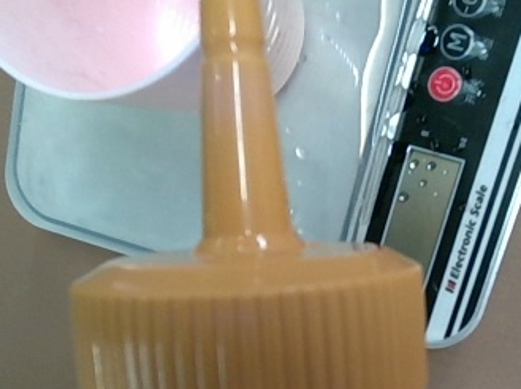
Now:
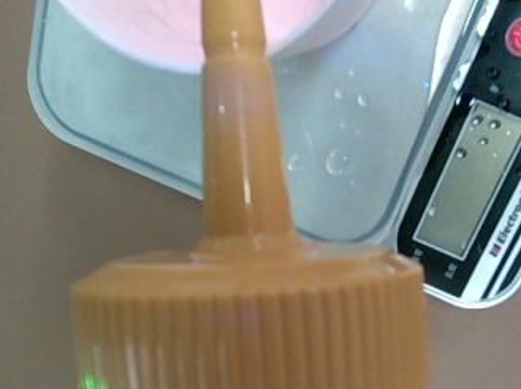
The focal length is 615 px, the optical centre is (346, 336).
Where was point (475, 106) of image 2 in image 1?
[411, 152]
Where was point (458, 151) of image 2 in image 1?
[400, 194]
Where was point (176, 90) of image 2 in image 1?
[134, 167]
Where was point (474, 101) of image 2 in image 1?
[409, 148]
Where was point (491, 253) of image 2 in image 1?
[447, 290]
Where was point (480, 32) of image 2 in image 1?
[404, 85]
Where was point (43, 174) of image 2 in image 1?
[28, 271]
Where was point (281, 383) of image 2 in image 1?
moved
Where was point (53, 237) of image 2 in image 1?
[38, 330]
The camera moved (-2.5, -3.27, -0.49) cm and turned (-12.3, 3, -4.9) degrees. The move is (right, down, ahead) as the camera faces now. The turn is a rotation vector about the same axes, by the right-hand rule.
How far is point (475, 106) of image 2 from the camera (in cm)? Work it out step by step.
Same point in image 1: (411, 152)
Lens distortion: small
Without the rotation = (411, 152) rotated by (12.3, -3, 4.9) degrees = (406, 3)
Disparity in y = 3 − 106 = -103 px
Pixels from centre = 3 − 336 = -333 px
Depth = (focal length × move down − pixels from centre × move ahead) ÷ disparity = (615 × (-3.27) − (-333) × (-0.49)) ÷ (-103) = (-2011.05 − 163.17) ÷ (-103) = -2174.22 ÷ (-103) = 21.1 cm
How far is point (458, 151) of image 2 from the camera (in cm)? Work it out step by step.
Same point in image 1: (400, 194)
Lens distortion: small
Without the rotation = (400, 194) rotated by (12.3, -3, 4.9) degrees = (389, 51)
Disparity in y = 51 − 151 = -100 px
Pixels from centre = 51 − 336 = -285 px
Depth = (focal length × move down − pixels from centre × move ahead) ÷ disparity = (615 × (-3.27) − (-285) × (-0.49)) ÷ (-100) = (-2011.05 − 139.65) ÷ (-100) = -2150.7 ÷ (-100) = 21.5 cm
